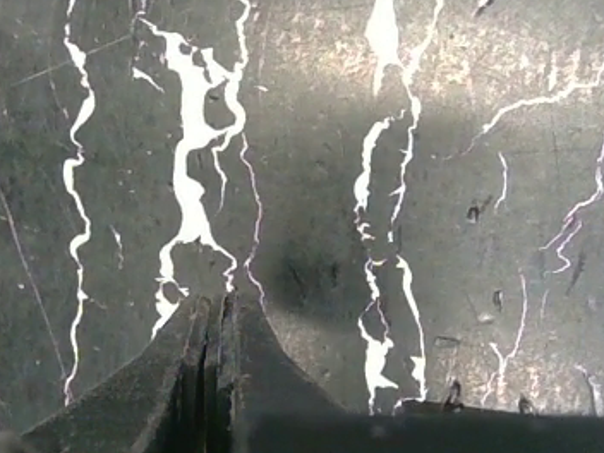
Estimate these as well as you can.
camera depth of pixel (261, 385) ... 0.093 m
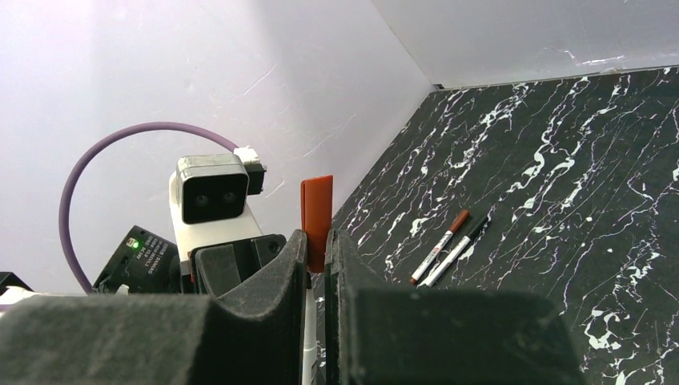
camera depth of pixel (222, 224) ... 0.241 m
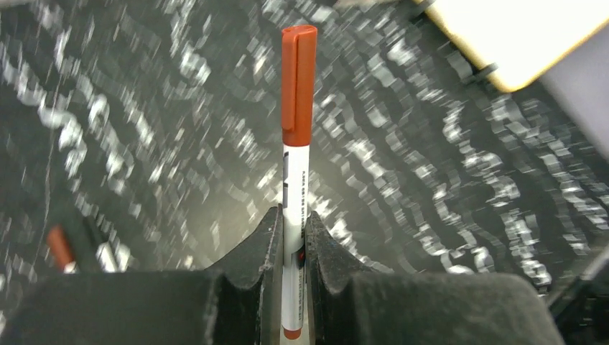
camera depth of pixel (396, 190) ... 0.427 m
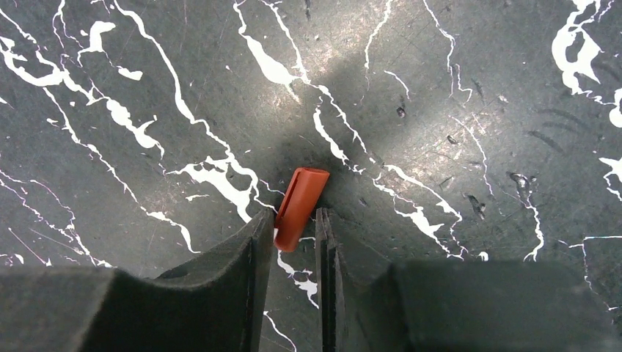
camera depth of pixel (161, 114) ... 0.146 m
